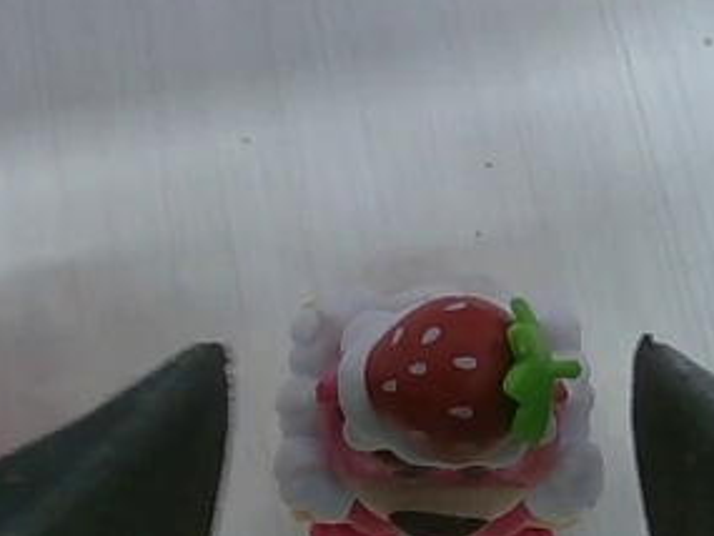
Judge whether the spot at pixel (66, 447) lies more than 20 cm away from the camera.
No
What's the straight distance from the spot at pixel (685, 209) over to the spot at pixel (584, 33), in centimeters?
4.3 cm
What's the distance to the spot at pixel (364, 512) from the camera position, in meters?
0.155 m
